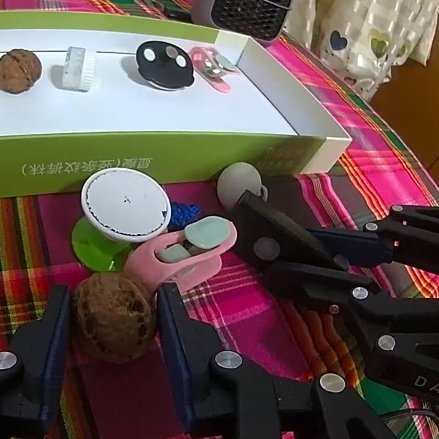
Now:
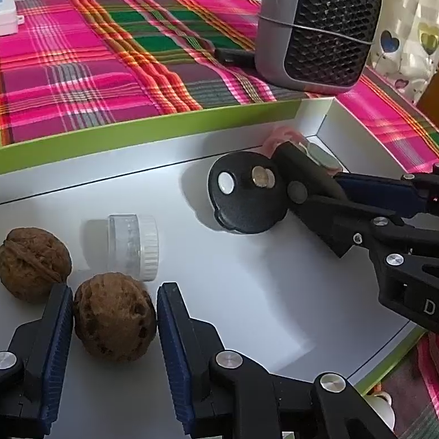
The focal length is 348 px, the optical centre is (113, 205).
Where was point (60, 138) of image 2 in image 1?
[43, 13]
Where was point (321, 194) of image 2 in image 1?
moved
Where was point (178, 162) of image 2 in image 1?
[117, 50]
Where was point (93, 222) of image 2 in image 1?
[55, 66]
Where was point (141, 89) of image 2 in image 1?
hidden
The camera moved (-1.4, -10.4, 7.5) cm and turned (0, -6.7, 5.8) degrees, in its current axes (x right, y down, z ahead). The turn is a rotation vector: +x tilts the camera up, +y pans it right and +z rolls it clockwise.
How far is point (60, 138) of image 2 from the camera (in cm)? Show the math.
In image 1: (43, 13)
Lens distortion: too large to triangulate
Depth ≈ 14.9 cm
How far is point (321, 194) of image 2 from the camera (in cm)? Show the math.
In image 1: it moved, so can't triangulate
Depth ≈ 15.4 cm
